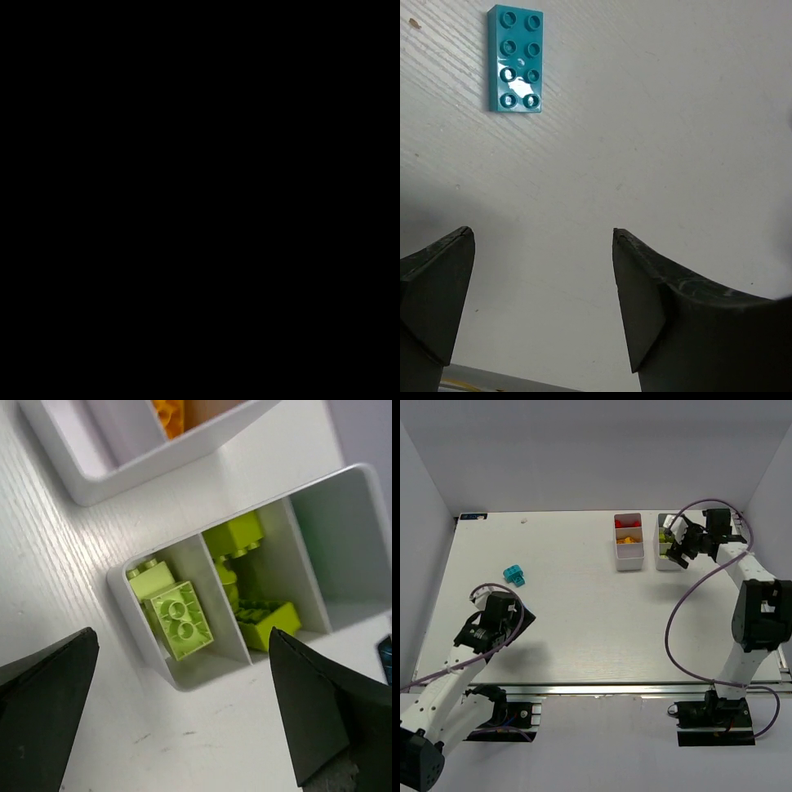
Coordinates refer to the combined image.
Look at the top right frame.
Measured against the claw, the flat cyan brick @ (517, 58) lies left.
The approach depth from the fingertips to the flat cyan brick @ (517, 58) is about twelve centimetres.
